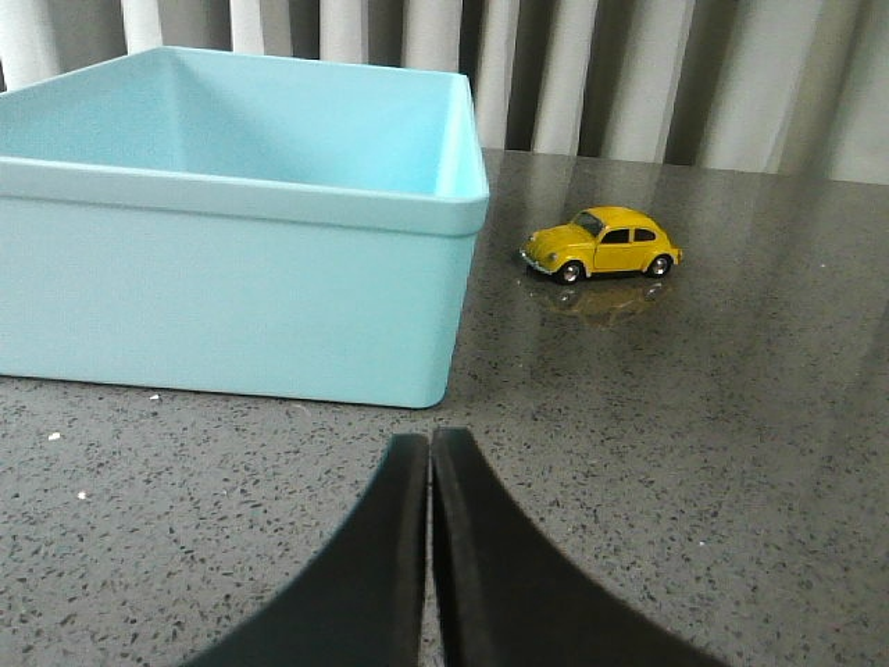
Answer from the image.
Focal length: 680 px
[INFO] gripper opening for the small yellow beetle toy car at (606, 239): 4.6 centimetres
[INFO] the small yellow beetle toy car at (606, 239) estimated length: 10.1 centimetres
